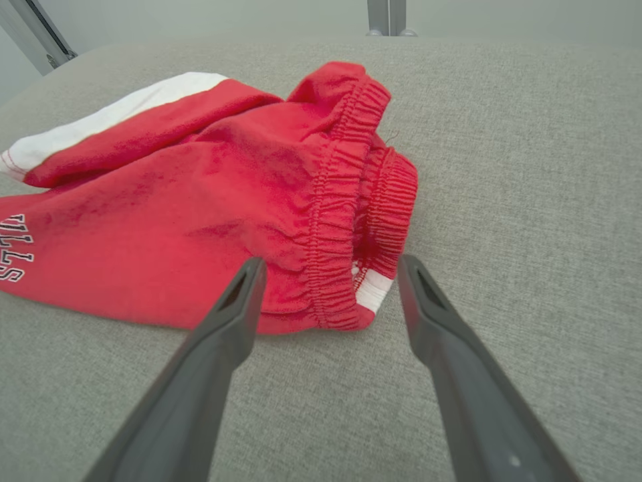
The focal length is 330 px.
Looking at the surface at x=462, y=305 and the surface at x=145, y=120, the camera sits closer to the surface at x=462, y=305.
For the surface at x=449, y=317 versus the surface at x=600, y=264, closer to the camera is the surface at x=449, y=317.
As far as I can tell, the surface at x=503, y=314 is 151 millimeters from the camera.
The surface at x=242, y=395 appears at a camera distance of 157 millimeters.
From the lens, the surface at x=102, y=134 is about 216 millimeters away.
As the crow flies, the surface at x=242, y=395 to the surface at x=102, y=134 is 190 millimeters.
